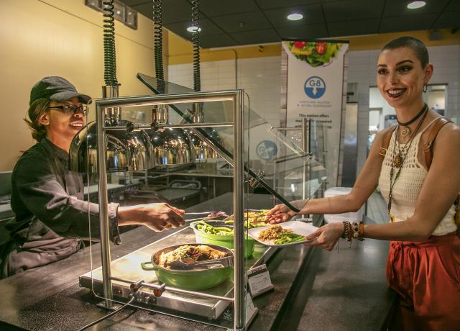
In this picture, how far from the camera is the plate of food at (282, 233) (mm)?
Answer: Roughly 1837 mm
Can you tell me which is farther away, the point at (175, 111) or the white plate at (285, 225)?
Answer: The white plate at (285, 225)
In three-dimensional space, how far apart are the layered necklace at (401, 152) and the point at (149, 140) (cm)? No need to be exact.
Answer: Roughly 98 cm
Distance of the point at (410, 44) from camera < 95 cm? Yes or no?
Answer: No
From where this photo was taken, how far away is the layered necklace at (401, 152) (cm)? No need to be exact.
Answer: Roughly 182 cm
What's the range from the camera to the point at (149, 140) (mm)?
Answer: Roughly 1415 mm
